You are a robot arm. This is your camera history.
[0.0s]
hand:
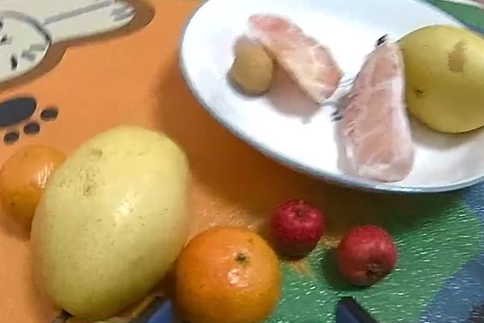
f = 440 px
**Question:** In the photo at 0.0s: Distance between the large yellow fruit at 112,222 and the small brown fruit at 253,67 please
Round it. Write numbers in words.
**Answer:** Five inches.

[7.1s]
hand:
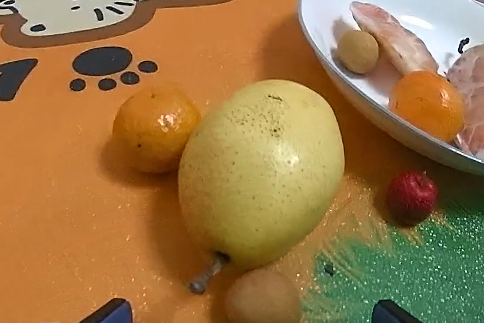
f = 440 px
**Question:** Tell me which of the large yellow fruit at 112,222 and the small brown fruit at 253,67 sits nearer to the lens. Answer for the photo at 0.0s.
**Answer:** The large yellow fruit.

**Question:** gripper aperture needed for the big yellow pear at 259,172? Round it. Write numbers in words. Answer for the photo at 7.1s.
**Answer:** Two inches.

